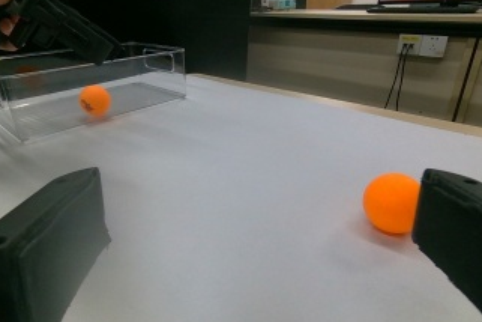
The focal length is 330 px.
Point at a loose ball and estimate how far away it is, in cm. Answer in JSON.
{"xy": [391, 202], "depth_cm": 20.5}
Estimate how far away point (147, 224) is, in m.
0.237
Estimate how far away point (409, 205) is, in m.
0.201
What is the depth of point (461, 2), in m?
1.450
